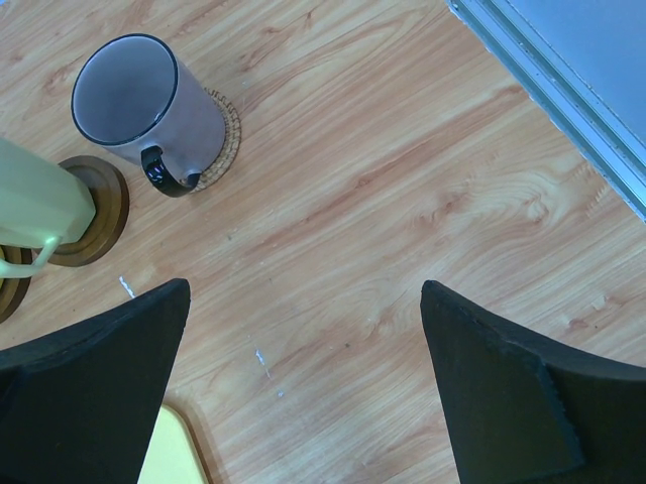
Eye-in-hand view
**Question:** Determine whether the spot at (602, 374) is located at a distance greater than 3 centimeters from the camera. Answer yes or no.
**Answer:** yes

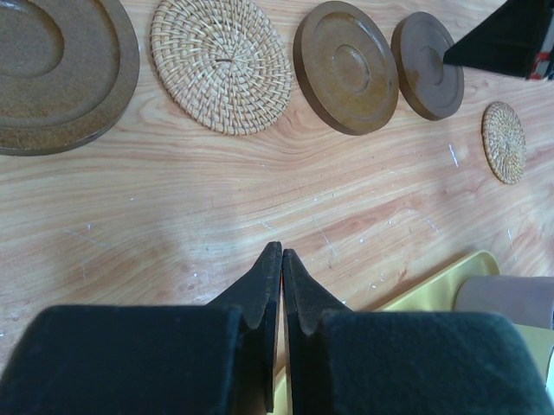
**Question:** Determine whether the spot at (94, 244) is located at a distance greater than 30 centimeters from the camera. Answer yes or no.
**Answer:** no

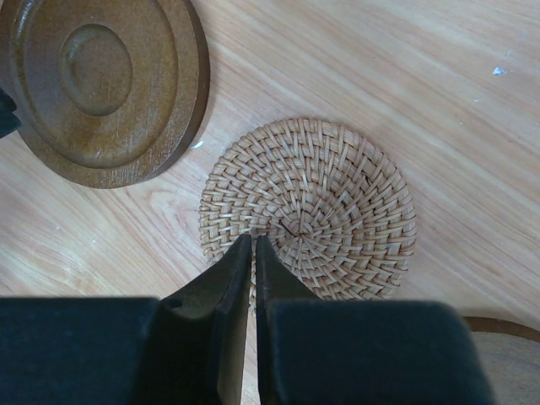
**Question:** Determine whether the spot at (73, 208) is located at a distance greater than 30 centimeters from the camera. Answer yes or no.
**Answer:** no

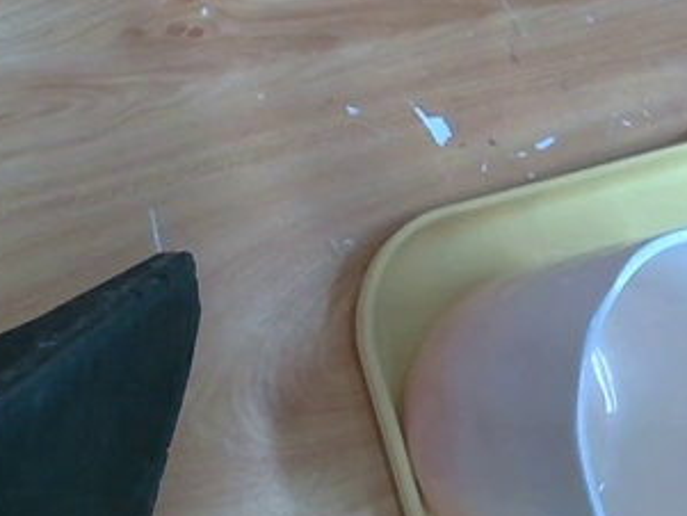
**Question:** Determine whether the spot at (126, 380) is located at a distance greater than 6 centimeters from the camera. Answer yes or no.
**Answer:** yes

